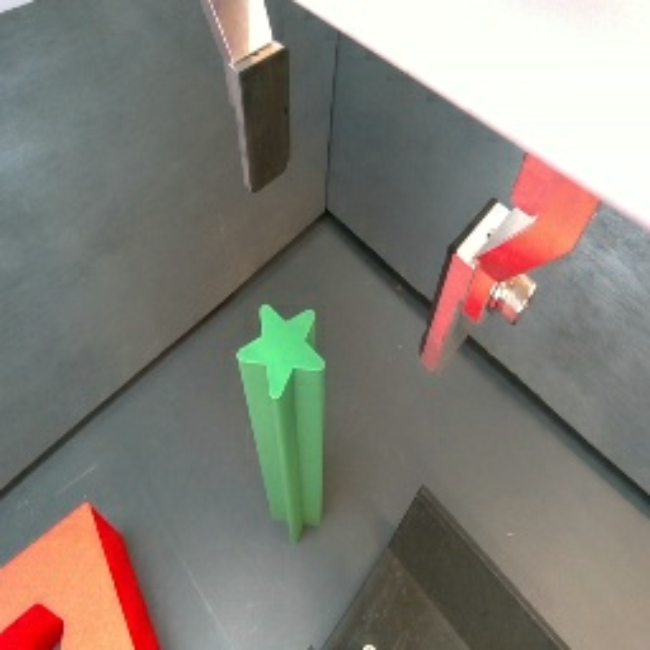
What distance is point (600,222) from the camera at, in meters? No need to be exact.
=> ~0.29 meters.
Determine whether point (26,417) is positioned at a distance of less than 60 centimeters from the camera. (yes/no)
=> Yes.
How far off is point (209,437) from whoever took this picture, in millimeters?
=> ~304 millimeters.
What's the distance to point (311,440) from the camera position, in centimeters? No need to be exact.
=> ~19 centimeters.
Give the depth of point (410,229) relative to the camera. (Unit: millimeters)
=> ~365 millimeters.
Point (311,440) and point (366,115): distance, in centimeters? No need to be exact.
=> ~28 centimeters.
